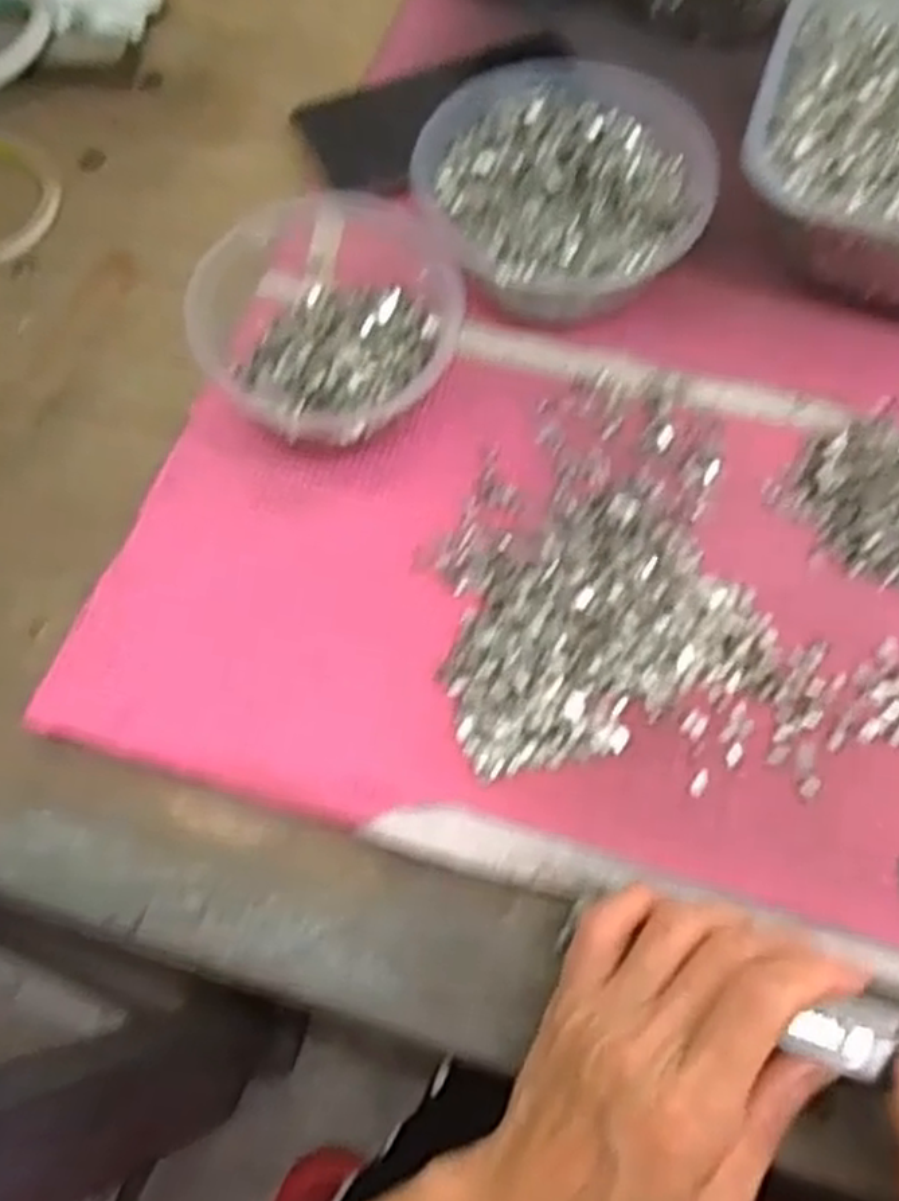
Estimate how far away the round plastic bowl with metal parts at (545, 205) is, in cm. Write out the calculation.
Edge pixels: (408, 186), (719, 186)
True span ~ 15.0 cm
Span in pixels = 719 - 408 = 311 px
Focal length ~ 1020 px
Depth = focal length * true span / span in pixels = 1020 * 15.0 / 311 = 49.2 cm
